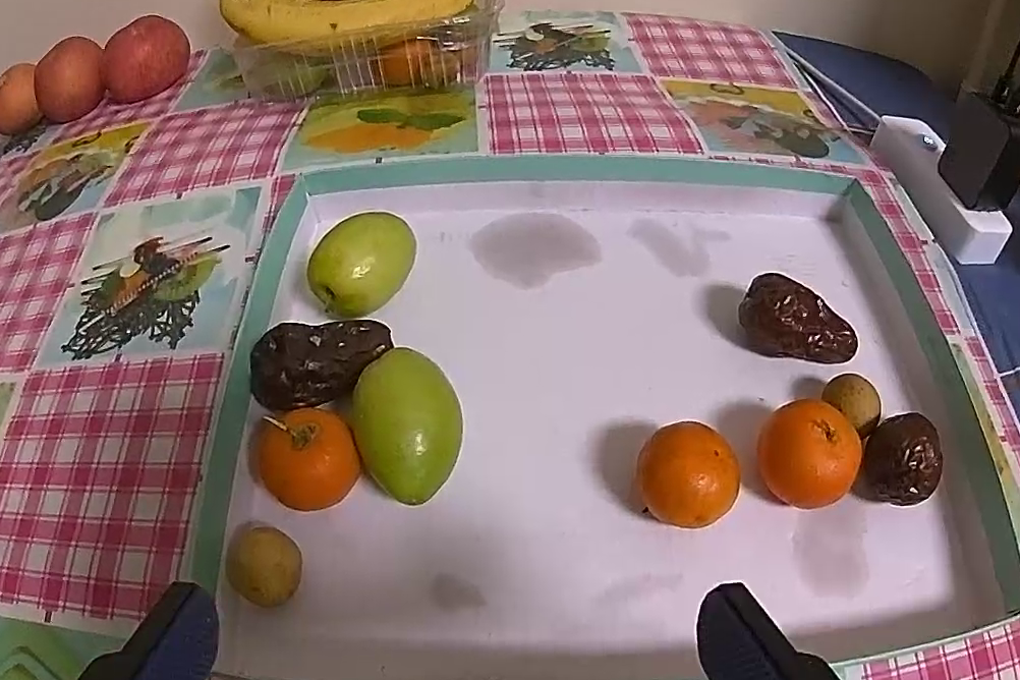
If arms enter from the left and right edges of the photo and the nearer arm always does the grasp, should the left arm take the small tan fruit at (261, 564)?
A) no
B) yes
B) yes
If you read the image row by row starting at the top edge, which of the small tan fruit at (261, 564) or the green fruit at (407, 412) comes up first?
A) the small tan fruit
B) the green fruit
B) the green fruit
